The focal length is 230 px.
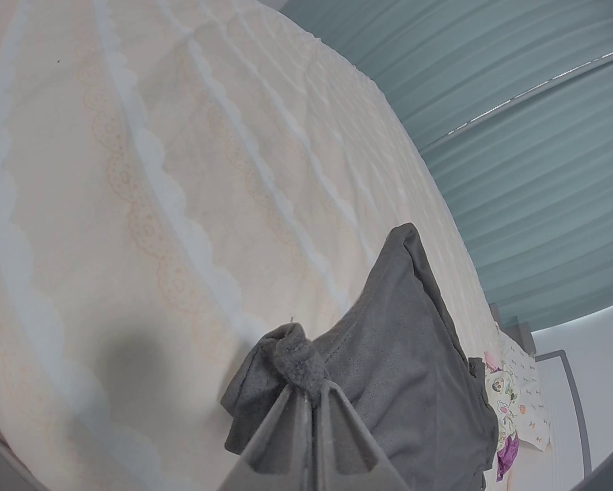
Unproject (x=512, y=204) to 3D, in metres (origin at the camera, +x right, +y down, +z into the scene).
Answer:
(1.321, -0.296, 1.160)

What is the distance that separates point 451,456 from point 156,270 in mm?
392

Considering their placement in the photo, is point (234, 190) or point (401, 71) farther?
point (401, 71)

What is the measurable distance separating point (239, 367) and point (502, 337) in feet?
5.324

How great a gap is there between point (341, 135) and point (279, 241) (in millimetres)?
225

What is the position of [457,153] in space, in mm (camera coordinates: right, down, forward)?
(957, -604, 1259)

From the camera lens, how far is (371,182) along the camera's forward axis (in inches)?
12.23

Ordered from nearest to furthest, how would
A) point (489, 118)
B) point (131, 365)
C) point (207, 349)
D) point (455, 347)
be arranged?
point (131, 365) → point (207, 349) → point (455, 347) → point (489, 118)

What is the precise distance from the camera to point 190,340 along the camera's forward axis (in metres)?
0.089

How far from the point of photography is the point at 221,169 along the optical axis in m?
0.137

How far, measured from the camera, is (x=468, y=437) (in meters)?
0.258

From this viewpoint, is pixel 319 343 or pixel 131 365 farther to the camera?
pixel 319 343

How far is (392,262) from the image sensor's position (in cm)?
24.4

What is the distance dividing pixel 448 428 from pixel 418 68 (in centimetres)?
177.6

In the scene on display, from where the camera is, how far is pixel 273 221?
0.500 ft

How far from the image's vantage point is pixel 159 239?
9.6cm

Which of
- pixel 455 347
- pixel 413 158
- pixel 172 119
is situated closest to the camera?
pixel 172 119

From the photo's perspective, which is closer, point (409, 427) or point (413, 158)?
point (409, 427)

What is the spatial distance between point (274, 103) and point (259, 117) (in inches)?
1.69

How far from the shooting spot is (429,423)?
18.1 cm

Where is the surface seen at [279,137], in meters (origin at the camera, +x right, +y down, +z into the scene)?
(-0.024, -0.096, 0.195)

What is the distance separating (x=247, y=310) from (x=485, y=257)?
1.808 metres

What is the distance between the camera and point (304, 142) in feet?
0.729
